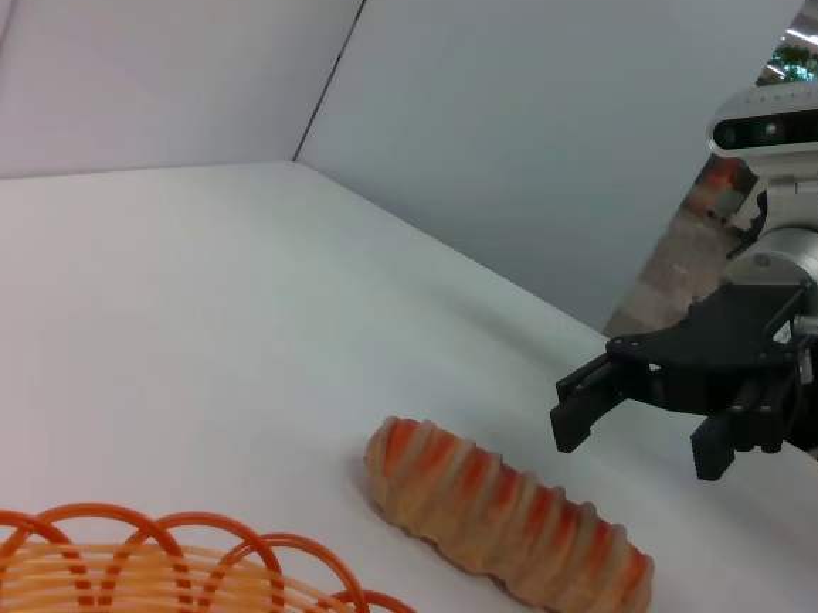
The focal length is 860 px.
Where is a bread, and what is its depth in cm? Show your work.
Pixel: (509, 514)
Edge pixels: (481, 575), (534, 476)
Size in the image = √((534 − 481)² + (575 − 476)²) = 112 px
Actual size ≈ 4.7 cm
Depth = focal length × actual size ÷ size in the image = 860 × 4.7 ÷ 112 = 36.1 cm
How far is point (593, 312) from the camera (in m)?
0.823
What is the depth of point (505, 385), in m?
0.570
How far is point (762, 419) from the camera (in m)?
0.326
